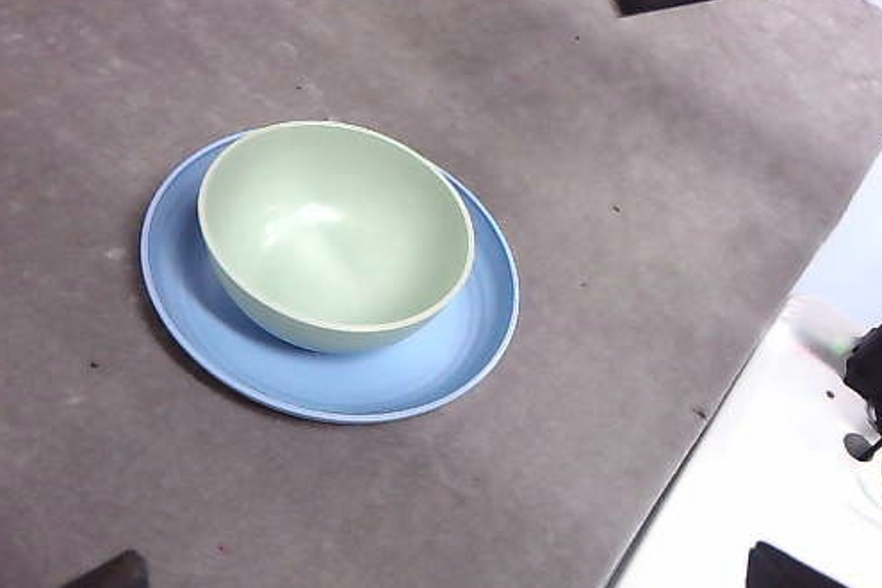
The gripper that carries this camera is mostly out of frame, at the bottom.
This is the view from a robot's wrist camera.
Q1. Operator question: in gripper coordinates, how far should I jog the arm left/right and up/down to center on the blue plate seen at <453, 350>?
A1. 1 mm right, 71 mm down

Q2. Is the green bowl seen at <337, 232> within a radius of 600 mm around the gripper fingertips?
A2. yep

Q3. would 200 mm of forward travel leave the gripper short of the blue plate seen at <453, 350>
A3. yep

